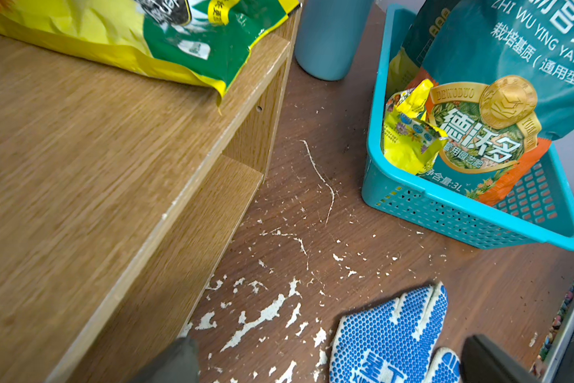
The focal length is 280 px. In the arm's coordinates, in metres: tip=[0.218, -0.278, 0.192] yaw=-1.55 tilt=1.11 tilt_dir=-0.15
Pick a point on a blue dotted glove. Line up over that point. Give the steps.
Blue dotted glove: pixel (388, 369)
Spot straight below the gripper: (258, 382)
Gap right in the picture: about 0.119 m
Gap up in the picture: about 0.011 m
Picture right, in the arm's axes = (cos(yaw), sin(yaw)) = (cos(-1.55), sin(-1.55)) = (0.021, -1.000)
Picture up, in the arm's axes = (-sin(yaw), cos(yaw)) = (1.000, 0.021)
Move = gap right * picture right + gap up * picture up = 0.119 * (0.021, -1.000) + 0.011 * (1.000, 0.021) = (0.013, -0.119) m
Target = tip + move = (0.218, -0.278) + (0.013, -0.119) = (0.231, -0.397) m
Distance to move = sqrt(0.013^2 + (-0.119)^2) = 0.120 m
Already lined up (within 0.02 m)? 0.120 >= 0.02, so no
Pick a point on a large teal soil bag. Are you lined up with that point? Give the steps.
Large teal soil bag: pixel (569, 35)
Spot straight below the gripper: (258, 382)
Gap right in the picture: about 0.226 m
Gap up in the picture: about 0.246 m
Picture right, in the arm's axes = (cos(yaw), sin(yaw)) = (cos(-1.55), sin(-1.55)) = (0.021, -1.000)
Picture up, in the arm's axes = (-sin(yaw), cos(yaw)) = (1.000, 0.021)
Move = gap right * picture right + gap up * picture up = 0.226 * (0.021, -1.000) + 0.246 * (1.000, 0.021) = (0.251, -0.221) m
Target = tip + move = (0.218, -0.278) + (0.251, -0.221) = (0.469, -0.499) m
Distance to move = sqrt(0.251^2 + (-0.221)^2) = 0.334 m
Lined up (within 0.02 m)? 0.334 >= 0.02, so no
